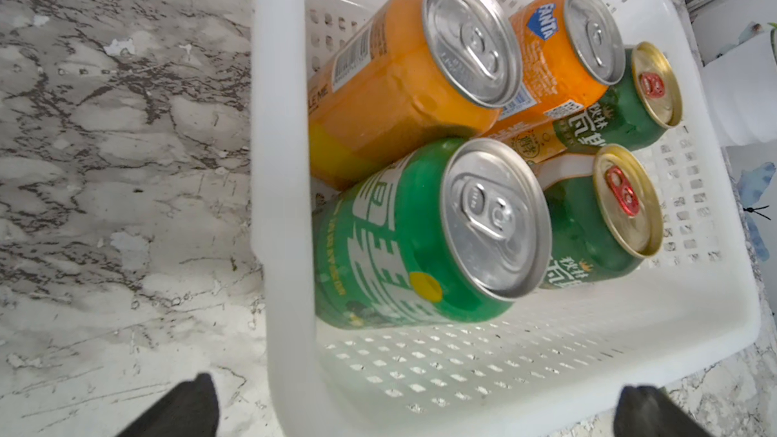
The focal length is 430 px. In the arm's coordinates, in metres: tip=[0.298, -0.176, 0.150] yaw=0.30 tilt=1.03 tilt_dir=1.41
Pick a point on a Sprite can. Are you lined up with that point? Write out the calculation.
Sprite can: at (432, 240)
Going straight down, the gripper lands at: (342, 395)
Offset right in the image ~ 0.020 m
Offset up in the image ~ 0.041 m
Image right, in the arm's axes = (cos(yaw), sin(yaw)) = (cos(0.30), sin(0.30)) = (0.955, 0.296)
Image up, in the arm's axes = (-sin(yaw), cos(yaw)) = (-0.296, 0.955)
Move = offset right * image right + offset up * image up = 0.020 * (0.955, 0.296) + 0.041 * (-0.296, 0.955) = (0.007, 0.045) m
Target = tip + move = (0.298, -0.176) + (0.007, 0.045) = (0.305, -0.131) m
Length of the move = sqrt(0.007**2 + 0.045**2) = 0.046 m
Lined up (within 0.02 m)? 0.046 >= 0.02, so no
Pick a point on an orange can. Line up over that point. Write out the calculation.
Orange can: at (565, 28)
Going straight down, the gripper lands at: (342, 395)
Offset right in the image ~ 0.104 m
Offset up in the image ~ 0.153 m
Image right, in the arm's axes = (cos(yaw), sin(yaw)) = (cos(0.30), sin(0.30)) = (0.955, 0.296)
Image up, in the arm's axes = (-sin(yaw), cos(yaw)) = (-0.296, 0.955)
Move = offset right * image right + offset up * image up = 0.104 * (0.955, 0.296) + 0.153 * (-0.296, 0.955) = (0.054, 0.177) m
Target = tip + move = (0.298, -0.176) + (0.054, 0.177) = (0.352, 0.001) m
Length of the move = sqrt(0.054**2 + 0.177**2) = 0.185 m
Already lined up (within 0.02 m)? 0.185 >= 0.02, so no
